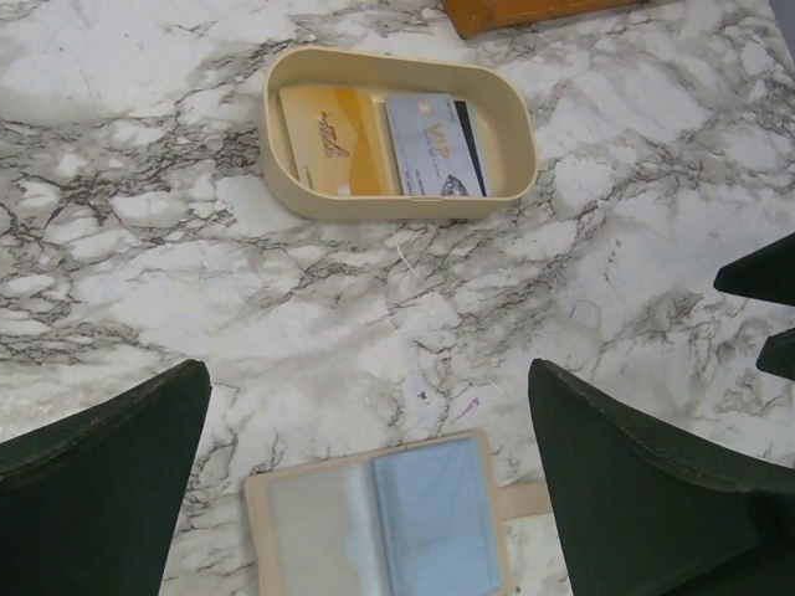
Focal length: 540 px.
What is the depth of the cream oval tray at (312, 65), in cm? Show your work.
Physical span ≈ 11.0 cm
Edge pixels: (398, 58), (398, 217)
Span in the image = 217 − 58 = 159 px
Distance from the camera = focal length × physical span / span in the image = 540 × 11.0 / 159 = 37.4 cm
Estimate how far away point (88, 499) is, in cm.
8.8
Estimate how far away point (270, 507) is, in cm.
30.1
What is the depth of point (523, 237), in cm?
41.5
